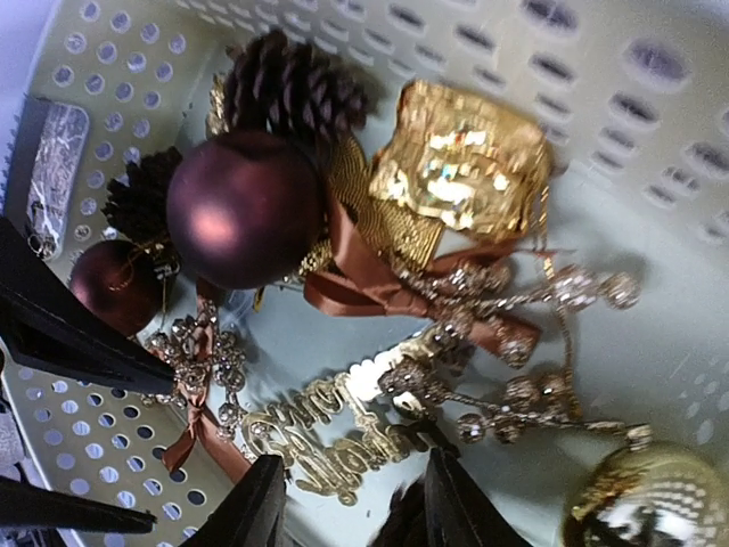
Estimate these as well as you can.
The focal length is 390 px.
Input: please estimate depth for the spot at <334, 419>
Options: 5.3 inches | 3.5 inches
Output: 5.3 inches
Input: please estimate depth for the spot at <230, 399>
Options: 6.2 inches | 26.8 inches | 12.9 inches | 3.0 inches
Output: 6.2 inches
Input: Which is nearer in depth, the spot at <639, 111> or the spot at <256, 496>?
Options: the spot at <639, 111> | the spot at <256, 496>
Output: the spot at <639, 111>
